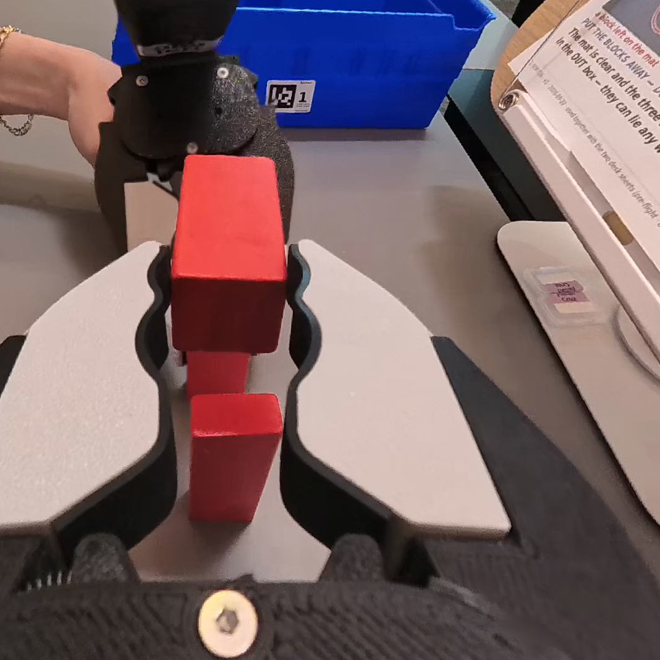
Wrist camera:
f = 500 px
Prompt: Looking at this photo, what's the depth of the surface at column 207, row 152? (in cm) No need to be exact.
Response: Depth: 23 cm.

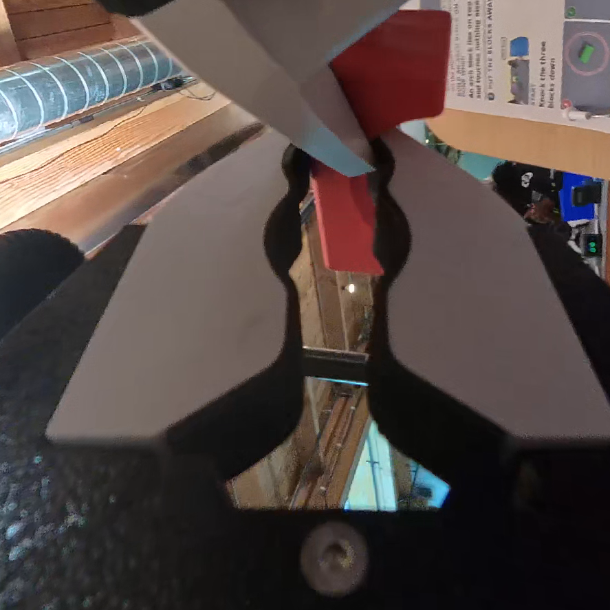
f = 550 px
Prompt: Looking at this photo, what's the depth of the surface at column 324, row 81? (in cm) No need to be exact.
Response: Depth: 10 cm.

